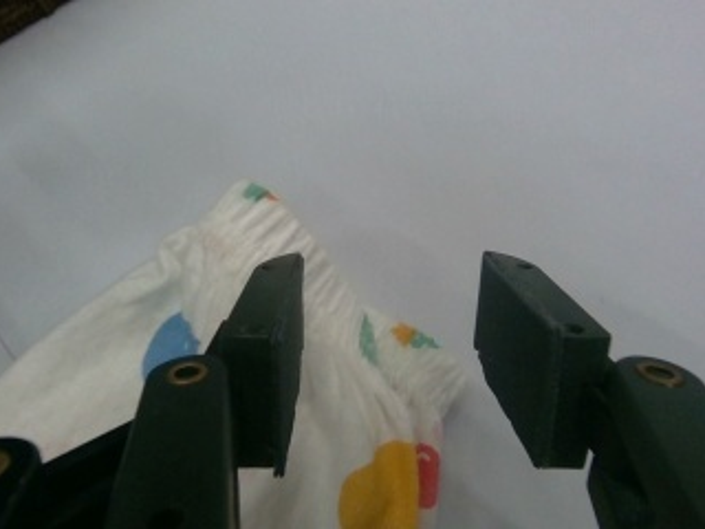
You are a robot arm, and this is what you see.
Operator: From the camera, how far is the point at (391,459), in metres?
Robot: 0.10 metres, roughly.
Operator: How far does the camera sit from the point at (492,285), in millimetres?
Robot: 95 millimetres or so.
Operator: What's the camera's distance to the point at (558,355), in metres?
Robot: Depth: 0.07 metres.
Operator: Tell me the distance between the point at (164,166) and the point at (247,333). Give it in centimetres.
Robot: Best guess: 15 centimetres.
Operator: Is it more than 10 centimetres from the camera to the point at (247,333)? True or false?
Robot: false
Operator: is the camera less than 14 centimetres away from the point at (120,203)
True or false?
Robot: false
